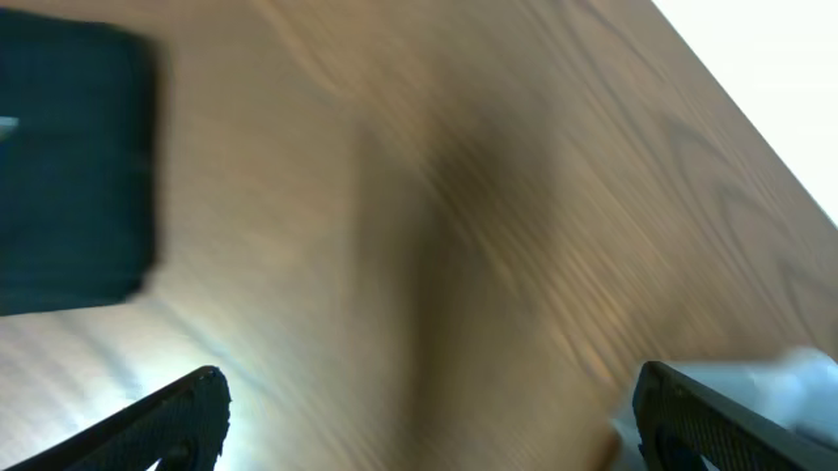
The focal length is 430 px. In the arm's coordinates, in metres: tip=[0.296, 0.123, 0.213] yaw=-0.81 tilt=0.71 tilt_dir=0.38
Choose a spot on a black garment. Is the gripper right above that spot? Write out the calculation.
Black garment: pixel (76, 66)
Spot straight below the gripper: (324, 338)
Gap right in the image ≈ -0.162 m
Gap up in the image ≈ 0.164 m
Image right, in the arm's axes = (cos(yaw), sin(yaw)) = (cos(-0.81), sin(-0.81)) = (0.689, -0.724)
Image up, in the arm's axes = (-sin(yaw), cos(yaw)) = (0.724, 0.689)
Move = gap right · image right + gap up · image up = -0.162 · (0.689, -0.724) + 0.164 · (0.724, 0.689) = (0.007, 0.230) m
Goal = tip + move = (0.296, 0.123) + (0.007, 0.230) = (0.303, 0.353) m
Distance to move = √(0.007² + 0.230²) = 0.230 m
Lined up (within 0.02 m)? 0.230 ≥ 0.02, so no
